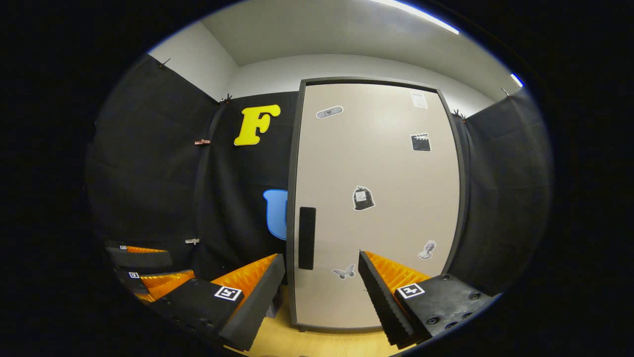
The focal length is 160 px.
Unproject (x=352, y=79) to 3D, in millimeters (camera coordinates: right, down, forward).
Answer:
(86, -288, 307)

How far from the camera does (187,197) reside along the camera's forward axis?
27.57 inches

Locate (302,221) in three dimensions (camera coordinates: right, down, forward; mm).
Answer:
(-28, 80, 277)

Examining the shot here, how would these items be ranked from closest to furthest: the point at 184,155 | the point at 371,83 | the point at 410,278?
the point at 410,278 < the point at 371,83 < the point at 184,155

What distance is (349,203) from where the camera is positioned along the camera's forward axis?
0.284 metres

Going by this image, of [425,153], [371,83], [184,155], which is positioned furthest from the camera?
[184,155]

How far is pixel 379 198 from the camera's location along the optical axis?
272 mm

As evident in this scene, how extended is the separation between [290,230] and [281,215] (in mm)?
472

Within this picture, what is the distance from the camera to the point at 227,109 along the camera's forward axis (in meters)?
0.896

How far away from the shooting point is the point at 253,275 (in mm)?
93

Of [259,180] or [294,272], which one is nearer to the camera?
[294,272]

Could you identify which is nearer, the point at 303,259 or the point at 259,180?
the point at 303,259

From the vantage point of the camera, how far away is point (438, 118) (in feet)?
0.823

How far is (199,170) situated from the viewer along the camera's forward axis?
2.596ft

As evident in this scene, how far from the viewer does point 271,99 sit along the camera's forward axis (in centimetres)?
86.1

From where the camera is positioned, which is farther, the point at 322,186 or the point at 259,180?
the point at 259,180

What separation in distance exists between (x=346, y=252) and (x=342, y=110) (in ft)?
1.077

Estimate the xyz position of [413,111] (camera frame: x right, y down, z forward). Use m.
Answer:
(0.208, -0.175, 0.268)

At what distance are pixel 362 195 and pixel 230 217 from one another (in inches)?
30.65

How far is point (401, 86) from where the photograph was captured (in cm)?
28.0

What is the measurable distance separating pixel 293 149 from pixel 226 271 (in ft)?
3.306

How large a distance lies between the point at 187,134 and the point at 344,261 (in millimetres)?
1071

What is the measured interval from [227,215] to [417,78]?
1.809 meters
